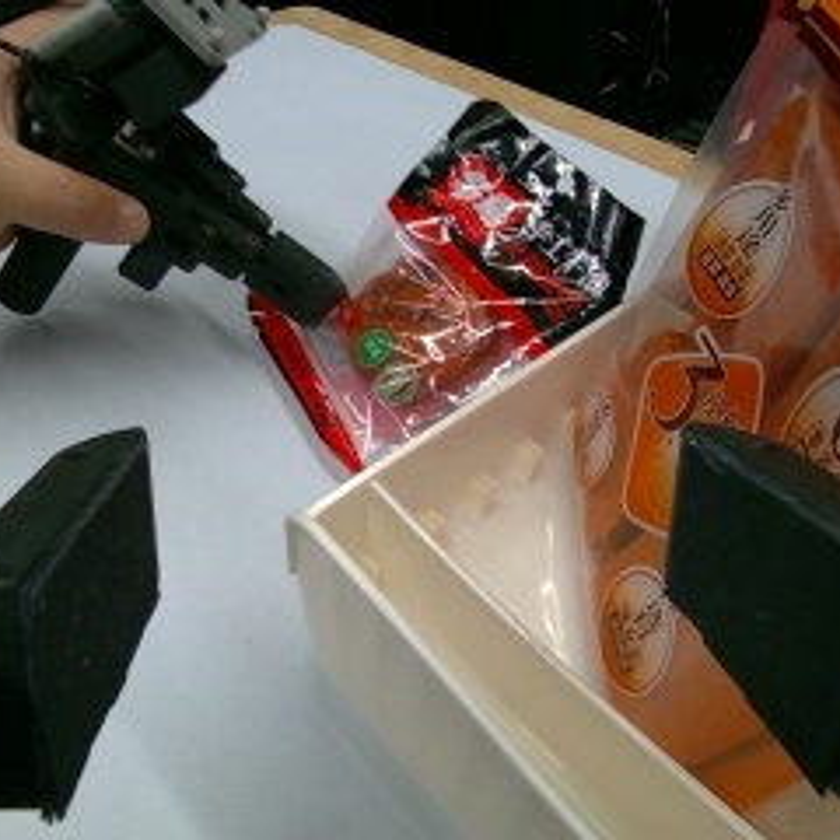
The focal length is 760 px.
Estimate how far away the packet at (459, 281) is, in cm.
31.9
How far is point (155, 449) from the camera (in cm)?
30.4
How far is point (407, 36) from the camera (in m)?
1.54
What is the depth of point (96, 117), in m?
0.27
